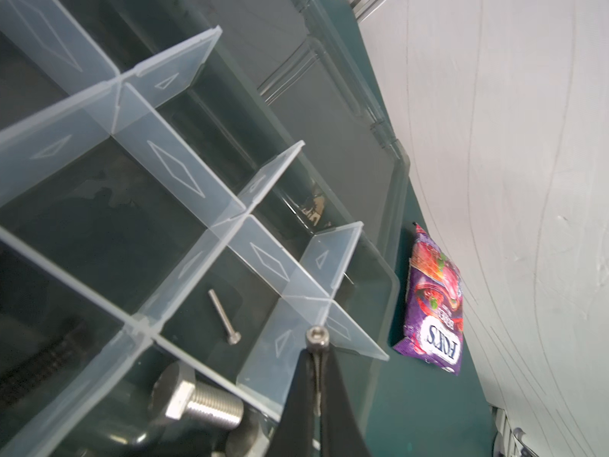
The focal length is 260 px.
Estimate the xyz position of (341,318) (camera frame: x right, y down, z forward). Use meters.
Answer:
(0.023, 0.053, 0.162)

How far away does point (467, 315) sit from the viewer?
0.447 m

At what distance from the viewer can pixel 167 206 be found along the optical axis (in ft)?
0.500

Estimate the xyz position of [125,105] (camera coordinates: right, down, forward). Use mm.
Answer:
(-77, -50, 113)

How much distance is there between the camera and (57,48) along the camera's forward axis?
4.18 inches

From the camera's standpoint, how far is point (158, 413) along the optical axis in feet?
0.413

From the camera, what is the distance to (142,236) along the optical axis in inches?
5.62

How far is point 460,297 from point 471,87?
0.266 metres

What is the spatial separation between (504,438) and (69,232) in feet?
2.043

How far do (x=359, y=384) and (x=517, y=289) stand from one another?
342mm

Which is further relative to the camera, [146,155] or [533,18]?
[533,18]

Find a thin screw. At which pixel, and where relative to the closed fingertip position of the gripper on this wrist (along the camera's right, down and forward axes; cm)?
(223, 317), offset (-5.3, 0.3, 6.8)

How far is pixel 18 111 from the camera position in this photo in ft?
0.387

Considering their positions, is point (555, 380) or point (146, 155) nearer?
point (146, 155)

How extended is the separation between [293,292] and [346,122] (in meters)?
0.194

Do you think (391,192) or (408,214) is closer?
(391,192)

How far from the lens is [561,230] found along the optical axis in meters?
0.324

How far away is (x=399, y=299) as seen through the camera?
0.304 metres
